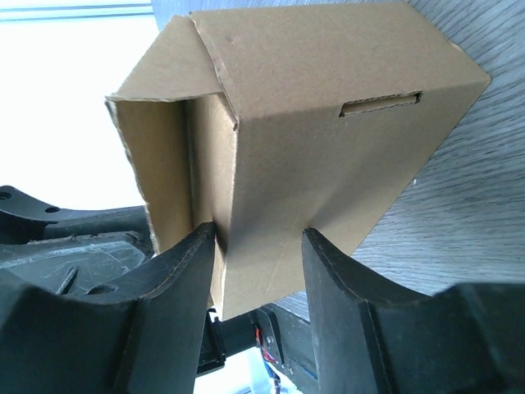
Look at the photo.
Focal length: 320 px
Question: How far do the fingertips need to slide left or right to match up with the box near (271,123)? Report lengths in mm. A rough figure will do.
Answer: right by 5 mm

